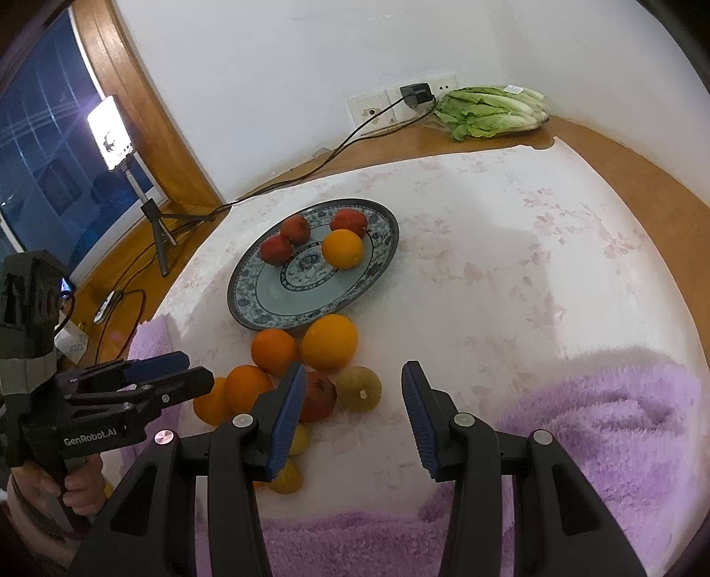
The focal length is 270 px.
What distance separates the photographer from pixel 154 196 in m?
0.516

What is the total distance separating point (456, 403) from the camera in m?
0.141

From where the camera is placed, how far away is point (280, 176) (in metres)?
0.524

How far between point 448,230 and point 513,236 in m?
0.061

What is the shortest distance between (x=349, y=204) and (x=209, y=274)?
21.2 centimetres

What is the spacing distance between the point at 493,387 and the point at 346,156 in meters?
0.465

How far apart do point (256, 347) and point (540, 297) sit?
202 mm

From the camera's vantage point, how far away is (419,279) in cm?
21.0

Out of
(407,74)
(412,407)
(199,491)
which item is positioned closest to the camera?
(412,407)

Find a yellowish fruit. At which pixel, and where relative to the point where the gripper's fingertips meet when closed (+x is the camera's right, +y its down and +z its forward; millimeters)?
(358,387), offset (1, 13, 17)

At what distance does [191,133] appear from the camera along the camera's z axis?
0.405m

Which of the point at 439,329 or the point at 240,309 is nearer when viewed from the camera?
the point at 439,329

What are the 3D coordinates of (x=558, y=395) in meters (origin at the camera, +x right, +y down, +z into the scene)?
(0.099, 0.047, 0.100)

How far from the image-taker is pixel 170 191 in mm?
455

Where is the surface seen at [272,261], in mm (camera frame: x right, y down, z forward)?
(-84, -38, 265)

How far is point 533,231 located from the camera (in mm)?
196

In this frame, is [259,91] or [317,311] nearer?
[317,311]

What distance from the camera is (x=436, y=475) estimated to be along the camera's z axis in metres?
0.063
